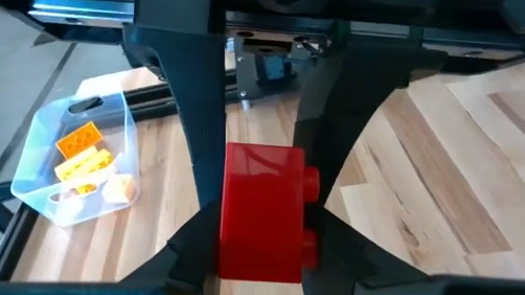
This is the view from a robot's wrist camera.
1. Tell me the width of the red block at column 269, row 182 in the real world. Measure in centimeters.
1.9 centimeters
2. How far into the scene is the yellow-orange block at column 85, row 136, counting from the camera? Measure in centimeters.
52.9 centimeters
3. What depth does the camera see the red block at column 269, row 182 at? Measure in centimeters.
8.0 centimeters
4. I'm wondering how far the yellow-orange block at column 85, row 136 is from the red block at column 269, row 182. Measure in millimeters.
507 millimeters
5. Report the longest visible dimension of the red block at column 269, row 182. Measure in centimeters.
3.1 centimeters
